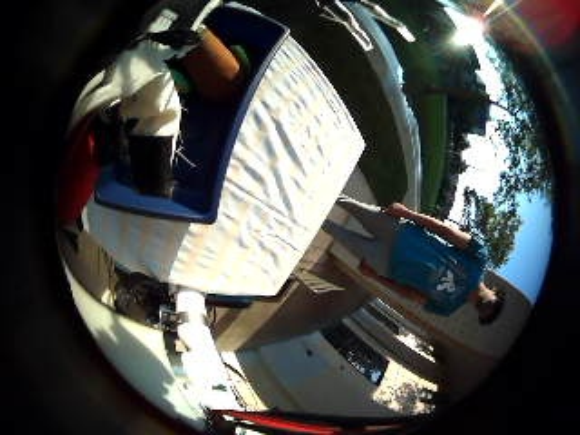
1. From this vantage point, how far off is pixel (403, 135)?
Approximately 233.0 centimetres.
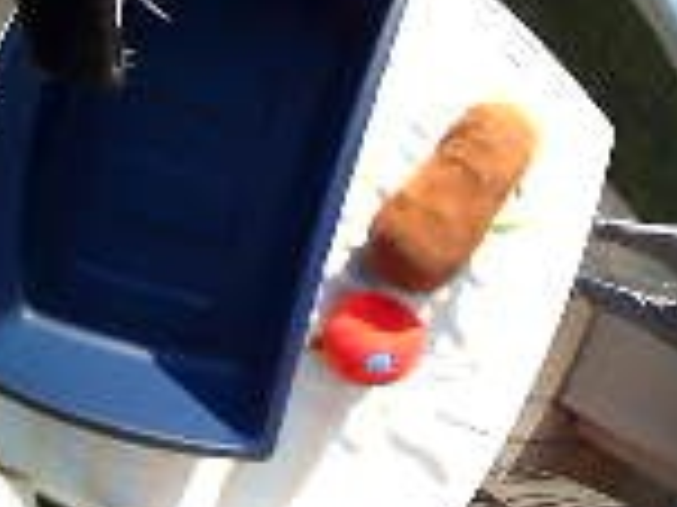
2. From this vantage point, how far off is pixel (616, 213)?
Approximately 143.5 centimetres.
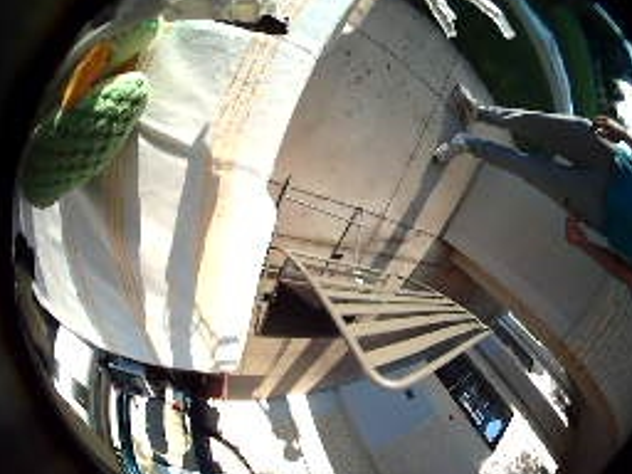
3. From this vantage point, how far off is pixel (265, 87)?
Approximately 7.4 centimetres.
